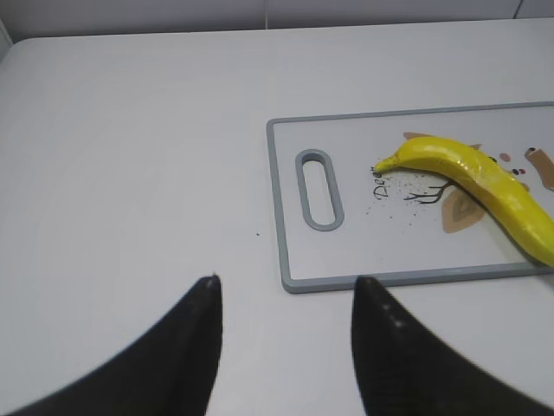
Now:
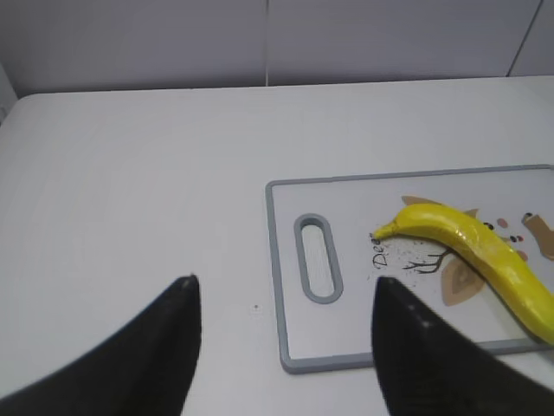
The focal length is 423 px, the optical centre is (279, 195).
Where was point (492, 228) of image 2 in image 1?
[495, 161]
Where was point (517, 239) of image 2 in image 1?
[519, 172]
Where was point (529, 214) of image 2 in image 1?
[532, 149]
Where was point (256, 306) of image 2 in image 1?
[258, 234]
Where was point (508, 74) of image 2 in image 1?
[515, 16]
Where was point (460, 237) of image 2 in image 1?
[462, 167]
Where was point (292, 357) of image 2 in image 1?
[293, 278]
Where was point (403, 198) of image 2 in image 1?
[406, 134]
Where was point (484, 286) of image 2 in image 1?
[485, 215]
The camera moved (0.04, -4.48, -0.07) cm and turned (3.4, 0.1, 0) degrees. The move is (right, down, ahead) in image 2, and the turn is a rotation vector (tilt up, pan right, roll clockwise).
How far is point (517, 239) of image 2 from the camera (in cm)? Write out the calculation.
Same point in image 1: (519, 172)
Lens distortion: small
With the camera's turn undone = (519, 172) rotated by (-3.4, -0.1, 0) degrees = (518, 197)
Shift in y = 197 - 239 = -42 px
Pixels from centre = 197 - 195 = 2 px
Depth = (focal length * move down - pixels from centre * move ahead) / shift = (423 * (-4.48) - 2 * (-0.07)) / (-42) = (-1895.04 - (-0.14)) / (-42) = -1894.9 / (-42) = 45.1 cm
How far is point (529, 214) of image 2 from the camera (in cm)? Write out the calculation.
Same point in image 1: (532, 149)
Lens distortion: small
With the camera's turn undone = (532, 149) rotated by (-3.4, -0.1, 0) degrees = (530, 174)
Shift in y = 174 - 214 = -40 px
Pixels from centre = 174 - 195 = -21 px
Depth = (focal length * move down - pixels from centre * move ahead) / shift = (423 * (-4.48) - (-21) * (-0.07)) / (-40) = (-1895.04 - 1.47) / (-40) = -1896.51 / (-40) = 47.4 cm
